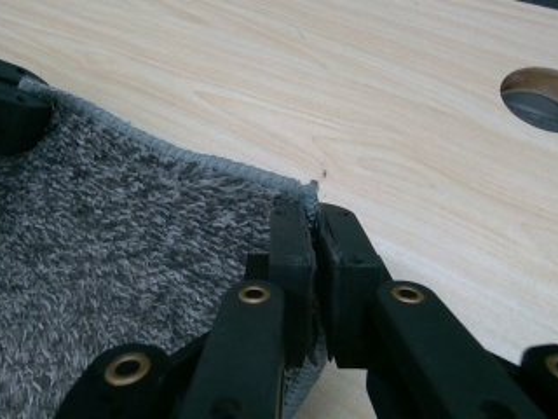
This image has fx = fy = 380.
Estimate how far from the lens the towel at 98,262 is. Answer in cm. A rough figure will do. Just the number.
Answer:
12
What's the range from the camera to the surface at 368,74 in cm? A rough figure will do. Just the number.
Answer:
22
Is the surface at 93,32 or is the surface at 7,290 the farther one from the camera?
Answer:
surface at 93,32
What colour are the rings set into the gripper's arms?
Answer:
Brass or gold
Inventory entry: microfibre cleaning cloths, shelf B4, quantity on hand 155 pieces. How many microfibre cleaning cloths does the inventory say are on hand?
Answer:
The inventory lists 155 pieces on hand.
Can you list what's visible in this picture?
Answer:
There is a fuzzy piece of fabric, a robot gripper with two jaws, part of another dark object at the left edge, and a tabletop with a round hole in it.
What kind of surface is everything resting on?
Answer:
A light wood-grain tabletop
